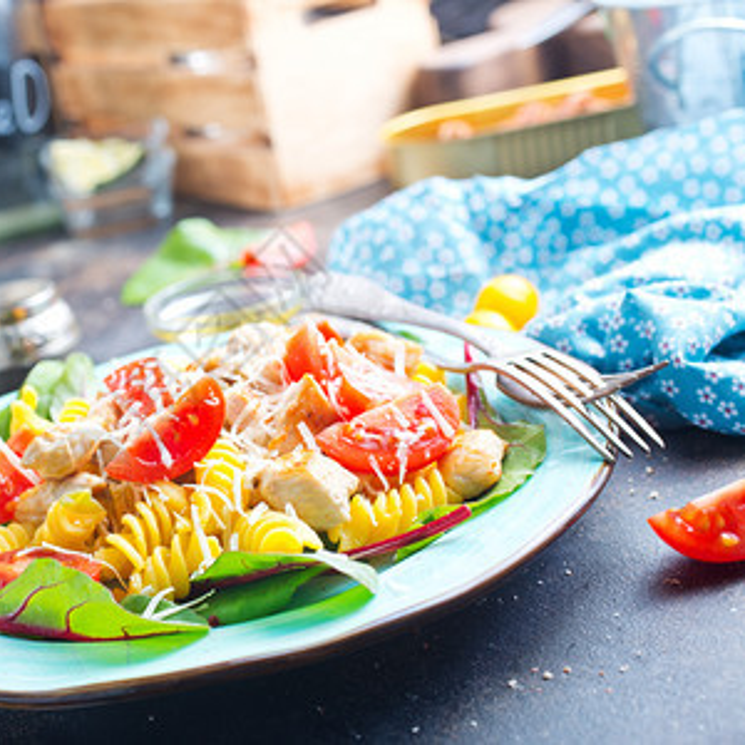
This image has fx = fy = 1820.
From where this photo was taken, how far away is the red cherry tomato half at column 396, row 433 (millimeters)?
It's about 578 mm away.

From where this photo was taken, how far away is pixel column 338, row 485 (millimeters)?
It's about 562 mm away.

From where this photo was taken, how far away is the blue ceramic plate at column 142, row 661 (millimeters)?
It's about 518 mm away.

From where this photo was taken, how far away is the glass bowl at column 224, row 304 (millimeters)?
It's about 774 mm away.

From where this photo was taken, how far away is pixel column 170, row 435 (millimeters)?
It's about 583 mm away.

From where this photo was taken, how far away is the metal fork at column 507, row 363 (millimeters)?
It's about 609 mm away.

